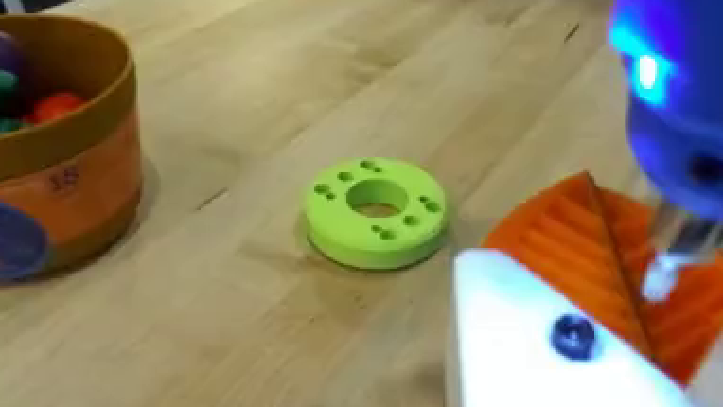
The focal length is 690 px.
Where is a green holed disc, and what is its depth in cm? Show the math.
Location: (375, 199)
Edge pixels: (305, 212), (445, 212)
Apparent size = 445 - 305 = 140 px
True size ≈ 8.3 cm
Depth = focal length · true size / apparent size = 690 · 8.3 / 140 = 40.9 cm
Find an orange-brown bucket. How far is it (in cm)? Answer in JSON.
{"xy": [14, 201], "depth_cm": 33.5}
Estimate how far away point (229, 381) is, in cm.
33.3
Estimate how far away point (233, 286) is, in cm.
38.3
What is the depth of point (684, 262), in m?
0.14
